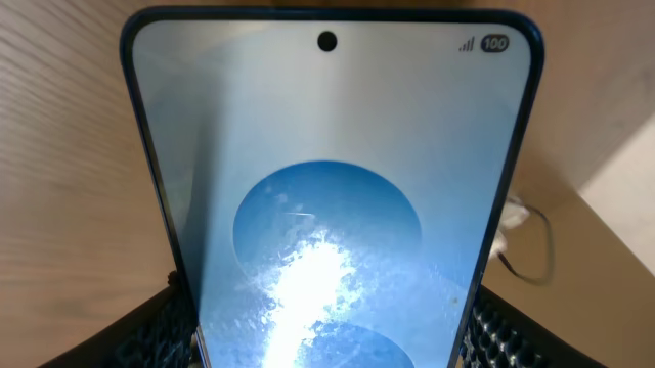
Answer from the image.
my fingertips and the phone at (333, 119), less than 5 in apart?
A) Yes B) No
A) Yes
